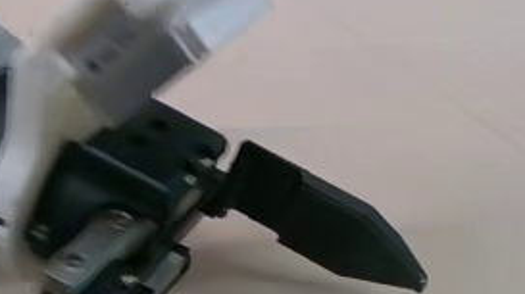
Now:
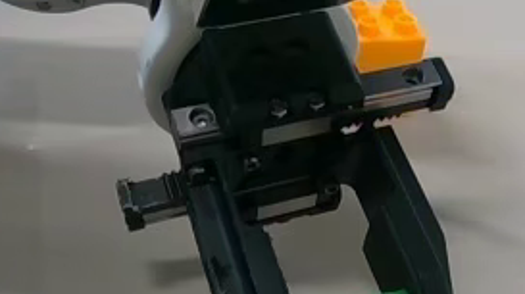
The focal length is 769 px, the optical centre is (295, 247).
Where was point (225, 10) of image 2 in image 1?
moved
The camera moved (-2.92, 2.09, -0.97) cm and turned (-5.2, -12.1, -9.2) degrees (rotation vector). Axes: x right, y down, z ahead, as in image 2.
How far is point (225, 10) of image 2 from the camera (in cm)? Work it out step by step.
Same point in image 1: it moved, so can't triangulate
Depth by eye ≈ 16.0 cm
